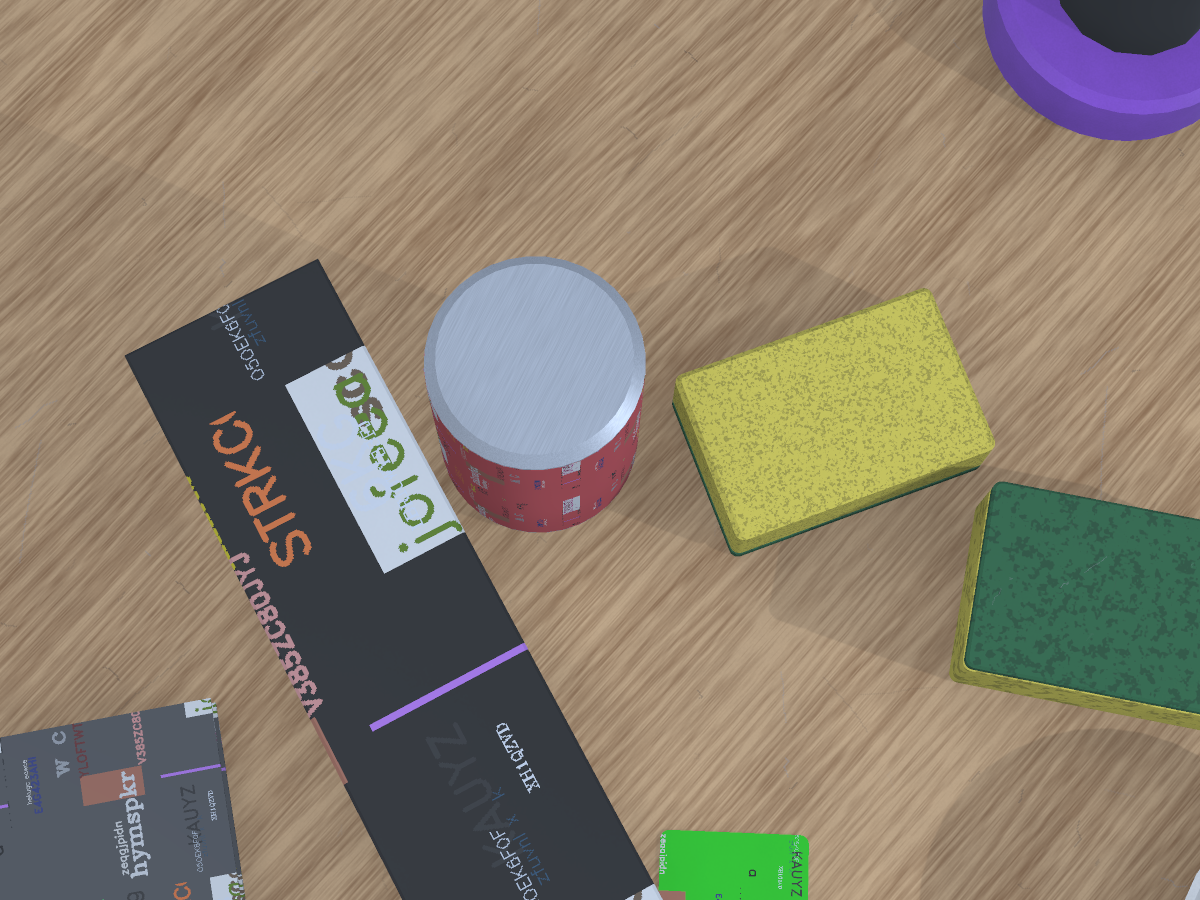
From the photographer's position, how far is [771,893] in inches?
31.79

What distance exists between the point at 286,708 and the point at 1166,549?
32.4 centimetres

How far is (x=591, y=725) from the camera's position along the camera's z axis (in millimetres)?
822

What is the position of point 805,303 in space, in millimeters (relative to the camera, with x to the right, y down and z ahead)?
(79, -56, 862)

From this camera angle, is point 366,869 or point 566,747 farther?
point 366,869

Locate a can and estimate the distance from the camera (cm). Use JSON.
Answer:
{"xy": [536, 392], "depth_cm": 73.8}

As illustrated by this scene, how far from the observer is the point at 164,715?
2.651ft

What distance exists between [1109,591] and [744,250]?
193 millimetres

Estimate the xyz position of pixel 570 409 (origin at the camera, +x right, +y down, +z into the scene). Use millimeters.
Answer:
(-10, -13, 737)

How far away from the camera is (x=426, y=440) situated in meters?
0.85

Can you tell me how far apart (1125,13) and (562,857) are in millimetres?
428

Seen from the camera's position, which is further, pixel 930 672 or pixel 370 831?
pixel 930 672

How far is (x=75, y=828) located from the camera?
2.618ft

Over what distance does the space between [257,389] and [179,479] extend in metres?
0.28

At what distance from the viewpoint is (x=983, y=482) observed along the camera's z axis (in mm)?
846

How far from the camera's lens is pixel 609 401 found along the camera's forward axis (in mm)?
738

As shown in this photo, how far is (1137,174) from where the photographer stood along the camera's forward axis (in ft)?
2.88

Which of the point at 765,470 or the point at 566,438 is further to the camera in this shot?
the point at 765,470
